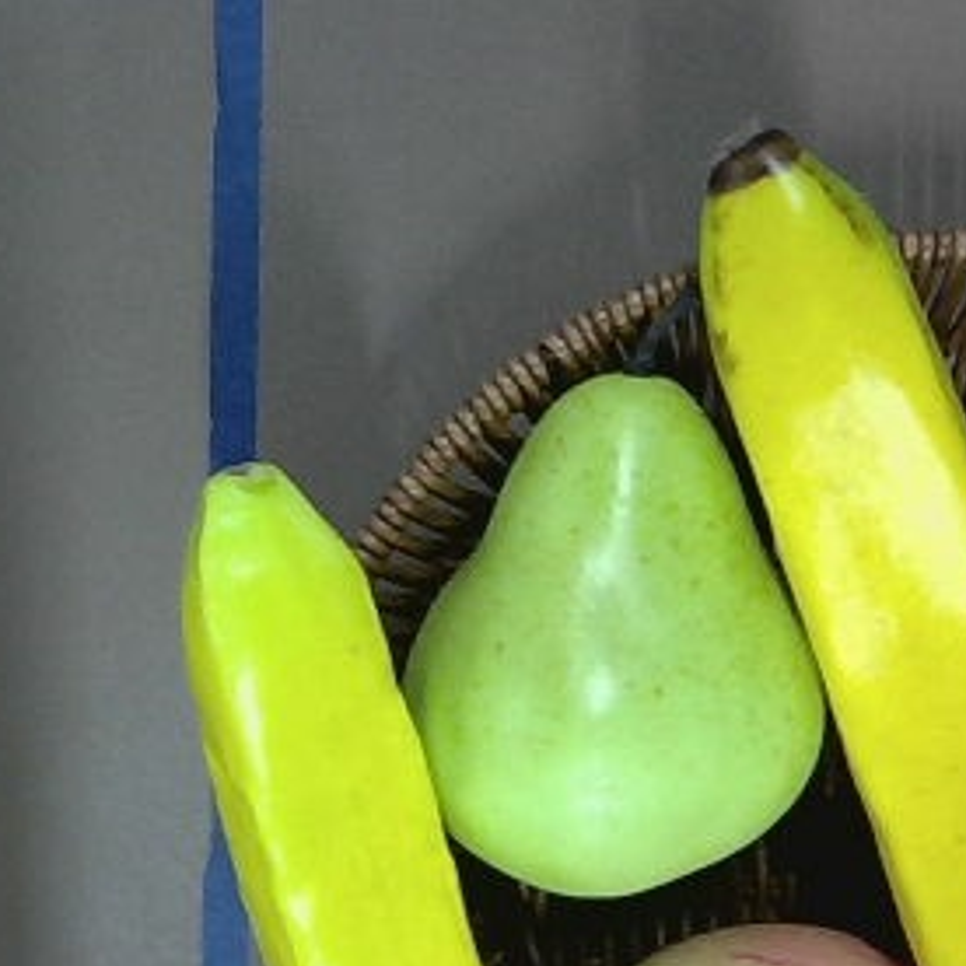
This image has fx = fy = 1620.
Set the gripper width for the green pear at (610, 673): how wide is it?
7 cm
